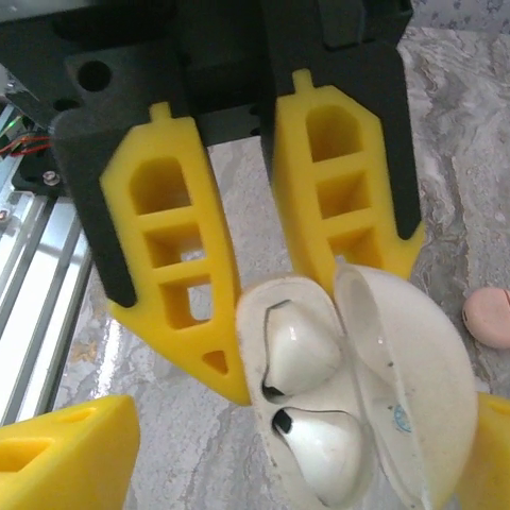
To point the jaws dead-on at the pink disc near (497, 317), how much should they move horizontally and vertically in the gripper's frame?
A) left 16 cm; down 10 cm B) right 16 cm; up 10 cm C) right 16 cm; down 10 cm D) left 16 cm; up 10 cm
C)
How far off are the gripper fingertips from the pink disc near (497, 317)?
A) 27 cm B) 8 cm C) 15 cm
A)
